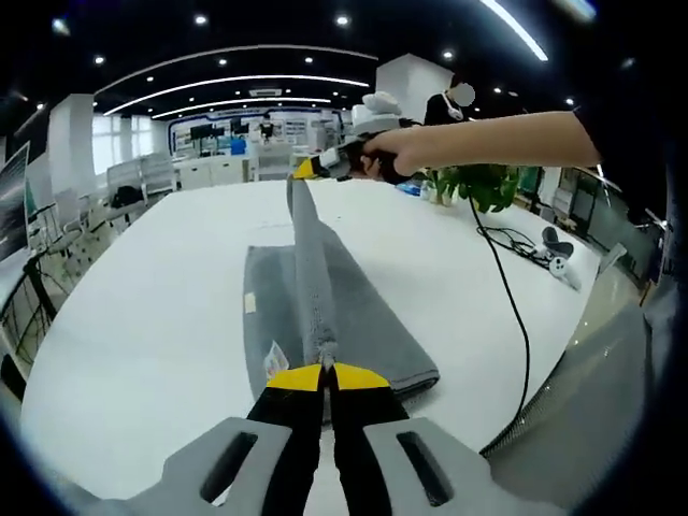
[request] distance camera the point at (487, 292)
Use meters. Leave out the unit.
[reply] 0.365
[request] What distance separates the point at (333, 167) from the camera? Use meters. Leave out the unit.
[reply] 0.309
[request] depth of the point at (303, 124)
Use meters. Leave out the unit.
[reply] 5.519
[request] I'm wondering how far the point at (499, 333) is from the point at (174, 416). Use meters. Leave out the unit.
[reply] 0.434
